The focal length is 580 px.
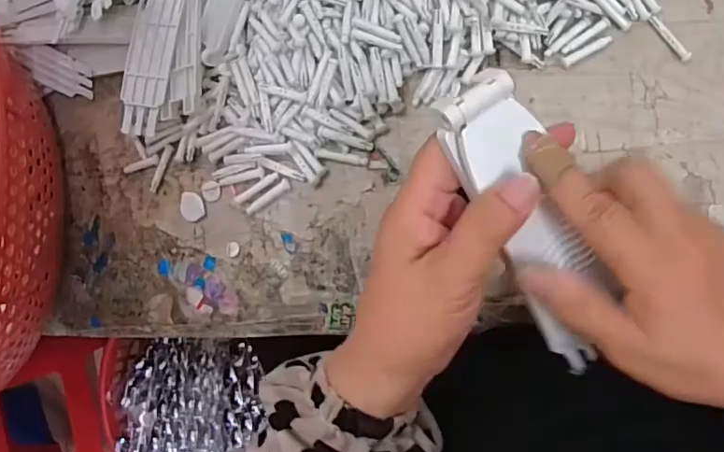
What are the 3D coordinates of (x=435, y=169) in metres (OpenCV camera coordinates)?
(0.032, -0.025, 0.253)

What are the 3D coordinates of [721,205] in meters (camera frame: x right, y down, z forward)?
(0.229, -0.012, 0.319)

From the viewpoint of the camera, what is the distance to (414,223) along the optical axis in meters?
0.25

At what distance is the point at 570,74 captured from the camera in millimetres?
355

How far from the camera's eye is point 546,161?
23.0 centimetres

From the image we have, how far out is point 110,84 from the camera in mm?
494

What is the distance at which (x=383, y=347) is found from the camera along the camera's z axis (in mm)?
253

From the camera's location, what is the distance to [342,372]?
0.897 feet

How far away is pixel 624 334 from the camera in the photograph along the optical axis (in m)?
0.22

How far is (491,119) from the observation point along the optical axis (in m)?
0.24

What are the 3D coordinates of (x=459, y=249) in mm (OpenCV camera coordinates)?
(40, 10, 236)

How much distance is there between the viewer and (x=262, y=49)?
0.41 m
